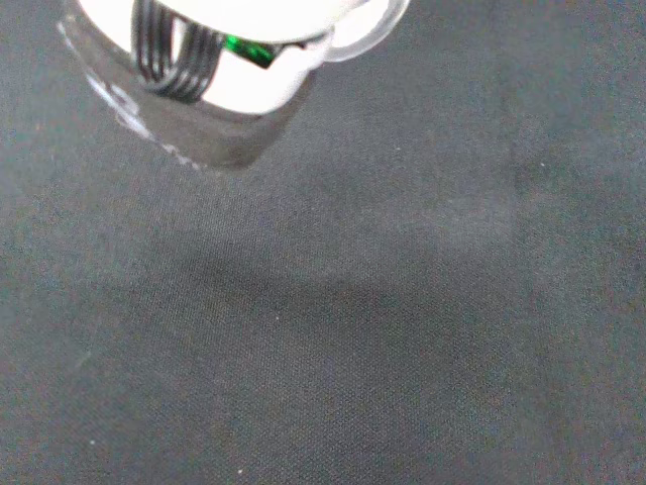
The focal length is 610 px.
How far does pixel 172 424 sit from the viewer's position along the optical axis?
0.153m

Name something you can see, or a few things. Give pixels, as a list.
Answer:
- weighing funnel (217, 141)

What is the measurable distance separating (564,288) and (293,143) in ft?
0.308

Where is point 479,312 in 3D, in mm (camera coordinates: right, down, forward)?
(42, 19, 169)

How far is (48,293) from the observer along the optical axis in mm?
172

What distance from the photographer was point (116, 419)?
153mm

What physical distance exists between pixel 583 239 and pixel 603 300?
2.0 cm

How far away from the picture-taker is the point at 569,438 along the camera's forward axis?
15.2 centimetres

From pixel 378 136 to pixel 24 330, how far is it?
120 millimetres

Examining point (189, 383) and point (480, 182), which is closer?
point (189, 383)

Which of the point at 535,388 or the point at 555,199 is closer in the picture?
the point at 535,388

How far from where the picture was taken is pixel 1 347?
163 mm

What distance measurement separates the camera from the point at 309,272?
176 millimetres

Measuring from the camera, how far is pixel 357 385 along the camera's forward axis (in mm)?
158

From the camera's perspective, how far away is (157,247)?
180 mm

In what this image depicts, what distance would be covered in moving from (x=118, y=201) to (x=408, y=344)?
0.318 feet

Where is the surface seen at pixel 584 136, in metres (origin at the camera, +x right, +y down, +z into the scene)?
(0.085, -0.035, 0.205)

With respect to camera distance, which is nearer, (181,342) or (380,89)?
(181,342)
